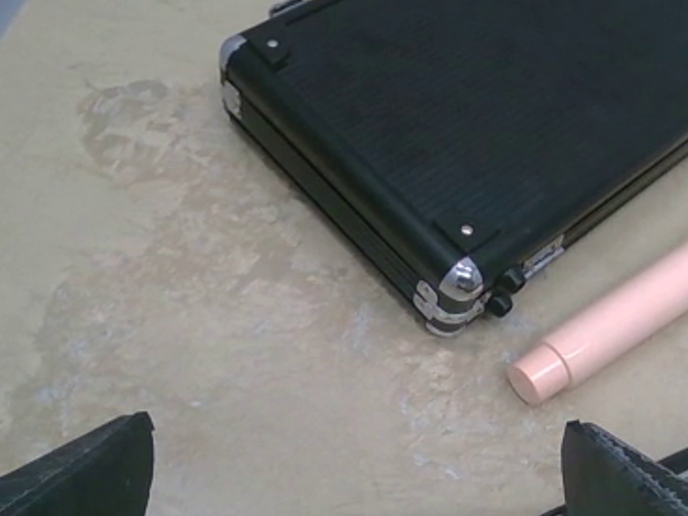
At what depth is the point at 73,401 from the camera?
365 mm

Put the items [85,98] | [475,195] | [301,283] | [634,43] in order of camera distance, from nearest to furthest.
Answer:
[475,195]
[301,283]
[634,43]
[85,98]

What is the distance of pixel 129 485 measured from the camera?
13.4cm

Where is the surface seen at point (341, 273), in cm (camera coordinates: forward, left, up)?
(41.2, 0.1, -0.9)

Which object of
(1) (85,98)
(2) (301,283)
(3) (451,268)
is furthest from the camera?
(1) (85,98)

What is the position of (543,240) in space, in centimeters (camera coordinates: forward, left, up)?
(36.4, -10.1, 0.9)

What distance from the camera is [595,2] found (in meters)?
0.458

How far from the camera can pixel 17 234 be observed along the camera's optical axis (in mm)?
417

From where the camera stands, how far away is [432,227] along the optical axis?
357 mm

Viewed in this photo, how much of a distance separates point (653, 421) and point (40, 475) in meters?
0.340

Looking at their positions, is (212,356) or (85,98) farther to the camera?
(85,98)

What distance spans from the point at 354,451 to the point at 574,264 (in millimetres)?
174

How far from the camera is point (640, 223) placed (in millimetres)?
443

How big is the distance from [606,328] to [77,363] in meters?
0.271

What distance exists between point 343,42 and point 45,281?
0.210 m

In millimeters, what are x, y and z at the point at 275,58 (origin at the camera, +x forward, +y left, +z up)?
(410, 36, 108)

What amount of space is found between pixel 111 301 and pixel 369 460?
16.1 centimetres

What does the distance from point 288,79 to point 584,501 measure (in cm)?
32.3

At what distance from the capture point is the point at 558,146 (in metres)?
0.390

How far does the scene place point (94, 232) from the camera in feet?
1.377

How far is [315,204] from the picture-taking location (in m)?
0.437

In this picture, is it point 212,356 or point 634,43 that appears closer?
point 212,356
